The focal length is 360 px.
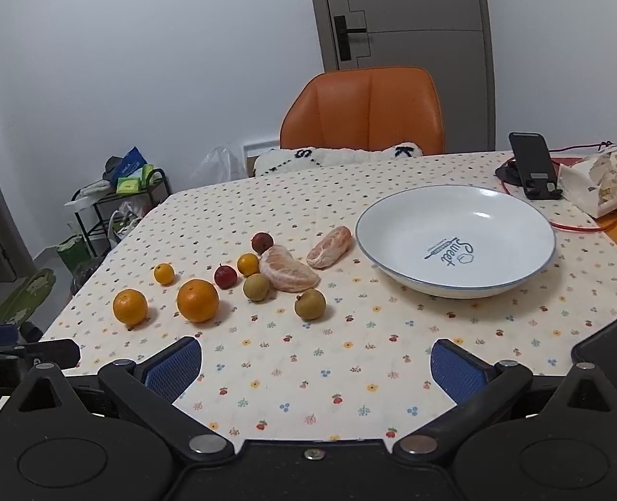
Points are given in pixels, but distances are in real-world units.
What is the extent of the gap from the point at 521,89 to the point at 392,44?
2.217 feet

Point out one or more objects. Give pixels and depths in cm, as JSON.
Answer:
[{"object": "phone stand", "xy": [535, 168], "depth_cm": 45.5}, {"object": "orange chair", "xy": [364, 110], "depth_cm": 95.5}, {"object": "white bowl", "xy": [381, 245], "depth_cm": 38.0}, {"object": "floral tablecloth", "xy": [304, 370], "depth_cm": 27.3}, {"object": "grey door", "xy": [405, 0], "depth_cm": 143.2}, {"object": "tissue pack", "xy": [602, 183], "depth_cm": 34.3}]

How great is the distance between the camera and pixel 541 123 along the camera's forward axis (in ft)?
3.990

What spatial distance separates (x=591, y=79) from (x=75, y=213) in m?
2.683

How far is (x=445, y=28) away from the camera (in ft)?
4.874

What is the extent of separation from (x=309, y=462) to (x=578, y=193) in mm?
515

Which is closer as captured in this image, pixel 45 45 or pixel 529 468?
pixel 529 468

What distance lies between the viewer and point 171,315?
362mm

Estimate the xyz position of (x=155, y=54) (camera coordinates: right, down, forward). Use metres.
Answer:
(-0.855, -1.088, 1.652)

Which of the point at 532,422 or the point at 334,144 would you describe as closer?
the point at 532,422

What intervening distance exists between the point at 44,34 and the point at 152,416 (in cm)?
264.7

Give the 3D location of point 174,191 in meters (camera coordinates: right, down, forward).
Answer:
(-0.820, -0.361, 2.084)

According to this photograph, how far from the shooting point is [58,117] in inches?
72.12

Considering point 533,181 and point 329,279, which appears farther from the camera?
point 533,181

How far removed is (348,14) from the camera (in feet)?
4.931

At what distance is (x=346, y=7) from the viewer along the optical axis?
1.483 metres

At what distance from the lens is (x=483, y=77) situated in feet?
5.230

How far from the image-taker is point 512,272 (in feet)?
1.020
